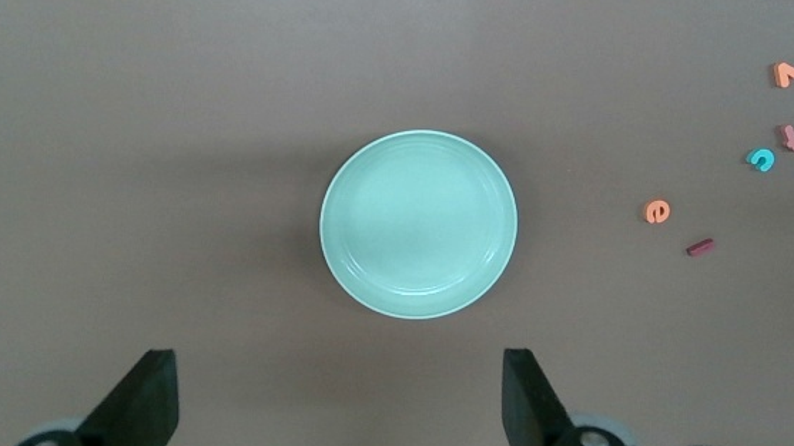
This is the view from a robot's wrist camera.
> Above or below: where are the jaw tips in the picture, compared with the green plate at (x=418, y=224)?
Below.
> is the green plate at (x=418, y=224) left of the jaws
No.
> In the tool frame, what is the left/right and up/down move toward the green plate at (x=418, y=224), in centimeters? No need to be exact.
5 cm right and 5 cm down.
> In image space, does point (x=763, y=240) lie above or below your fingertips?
Above.
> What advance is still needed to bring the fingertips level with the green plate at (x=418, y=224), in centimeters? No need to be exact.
40 cm.
